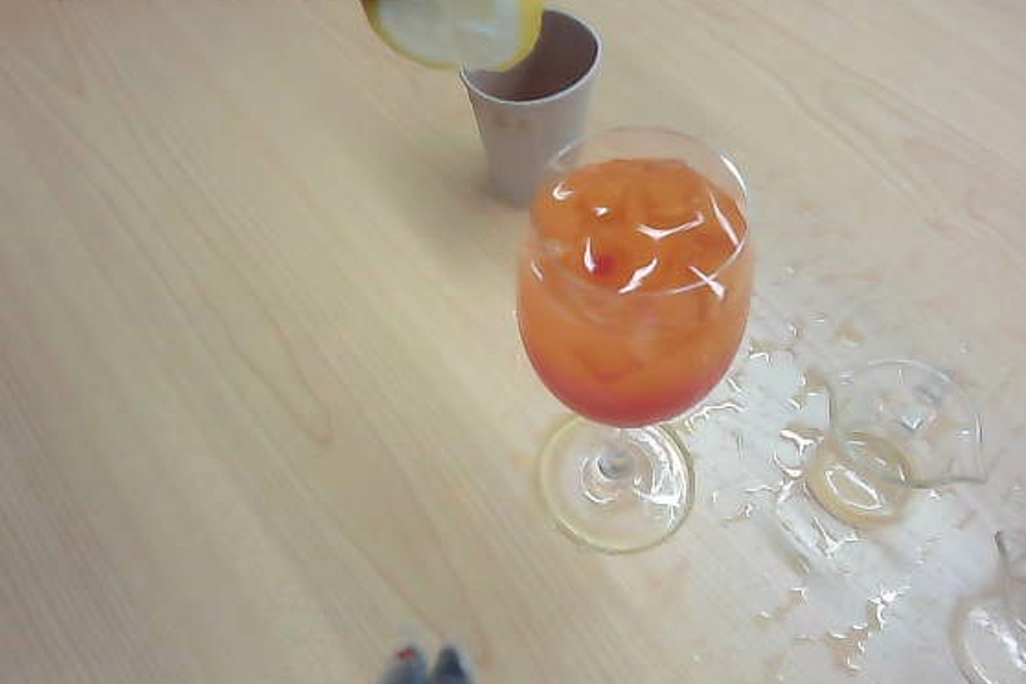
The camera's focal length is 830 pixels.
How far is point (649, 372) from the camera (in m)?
0.249
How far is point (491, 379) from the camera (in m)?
0.444
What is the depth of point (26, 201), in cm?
53.3
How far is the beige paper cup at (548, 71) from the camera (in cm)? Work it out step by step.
Actual size ≈ 8.6 cm
Opposite edges: (485, 150), (587, 24)
Size in pixels = √((587 − 485)² + (150 − 24)²) = 162 px
Distance from the camera = focal length × actual size / size in pixels = 830 × 8.6 / 162 = 44.1 cm
